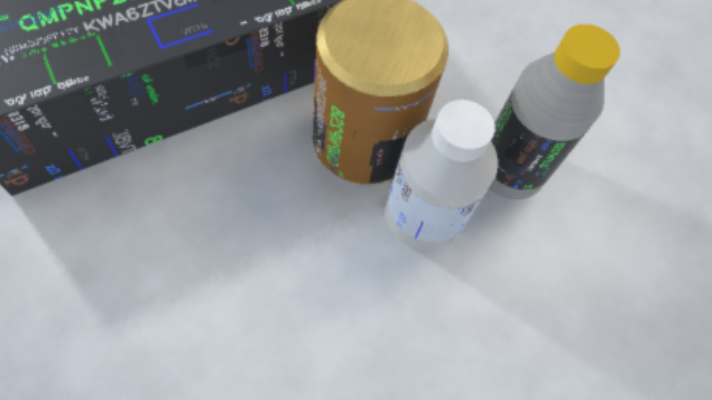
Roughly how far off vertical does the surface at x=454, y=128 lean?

90 deg

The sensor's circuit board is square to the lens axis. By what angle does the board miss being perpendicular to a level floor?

64 deg

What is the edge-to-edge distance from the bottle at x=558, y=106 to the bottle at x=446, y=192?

2.3 cm

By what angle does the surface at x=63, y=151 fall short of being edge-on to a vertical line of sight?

0 deg

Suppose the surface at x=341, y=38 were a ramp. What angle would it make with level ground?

0 deg

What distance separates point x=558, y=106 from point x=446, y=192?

7.9 cm

